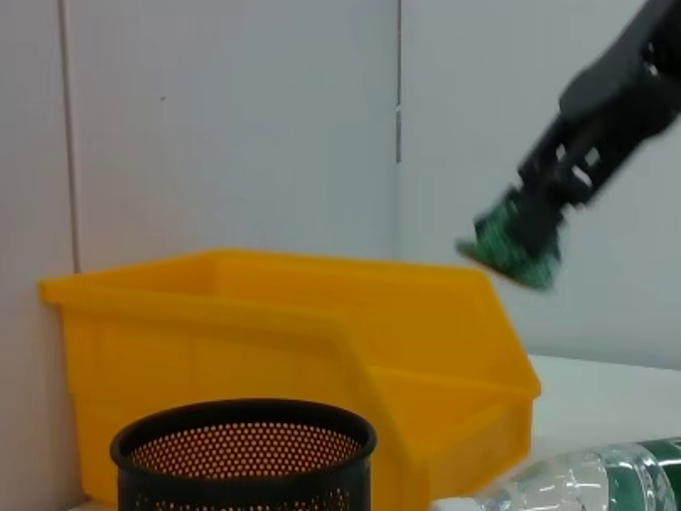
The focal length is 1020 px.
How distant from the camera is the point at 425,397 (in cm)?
56.8

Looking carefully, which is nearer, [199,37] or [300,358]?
[300,358]

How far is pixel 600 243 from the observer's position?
840 millimetres

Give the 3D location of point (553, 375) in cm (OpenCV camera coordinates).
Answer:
(16.7, 9.4, 79.7)

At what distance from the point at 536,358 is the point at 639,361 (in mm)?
84

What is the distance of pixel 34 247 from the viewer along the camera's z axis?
0.525 metres

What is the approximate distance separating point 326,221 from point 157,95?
0.730ft

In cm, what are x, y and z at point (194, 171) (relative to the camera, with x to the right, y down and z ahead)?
(-9.0, -5.2, 64.1)

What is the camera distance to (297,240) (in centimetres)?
75.7

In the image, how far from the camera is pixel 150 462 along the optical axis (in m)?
0.343

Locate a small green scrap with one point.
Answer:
(511, 250)

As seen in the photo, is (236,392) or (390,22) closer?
(236,392)

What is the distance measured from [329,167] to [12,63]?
0.325 meters

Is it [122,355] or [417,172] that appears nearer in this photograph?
[122,355]

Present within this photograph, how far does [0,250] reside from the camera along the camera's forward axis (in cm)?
50.6

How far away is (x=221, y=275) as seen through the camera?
2.075ft

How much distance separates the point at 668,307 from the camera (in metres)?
0.824

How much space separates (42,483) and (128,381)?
76 mm
